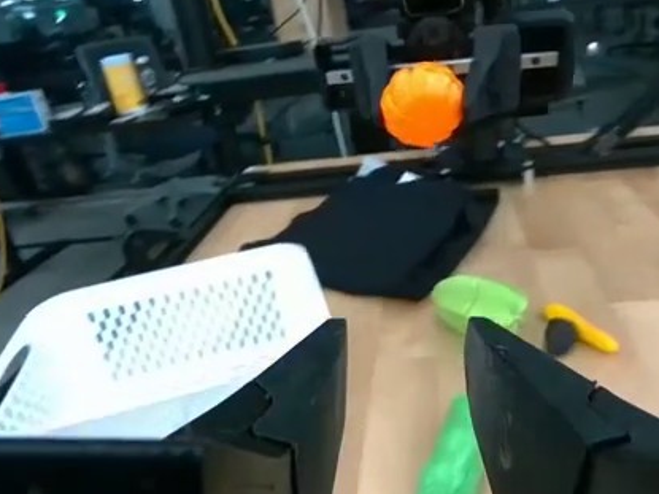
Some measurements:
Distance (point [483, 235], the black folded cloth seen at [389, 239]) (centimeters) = 10.4
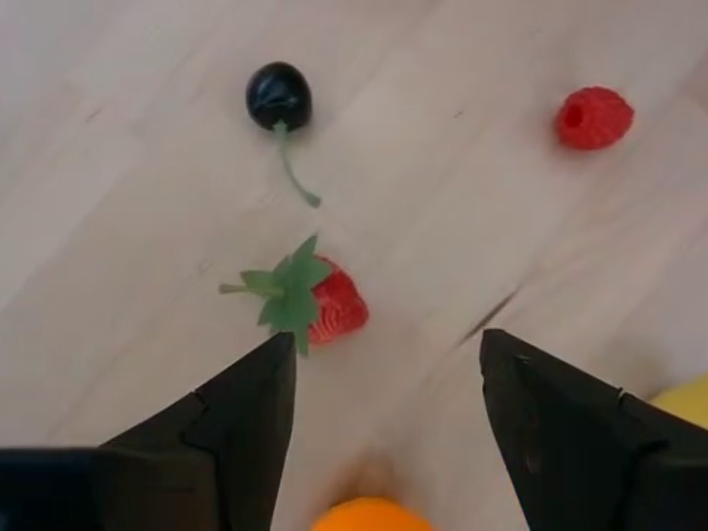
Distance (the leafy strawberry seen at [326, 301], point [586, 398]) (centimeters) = 9.8
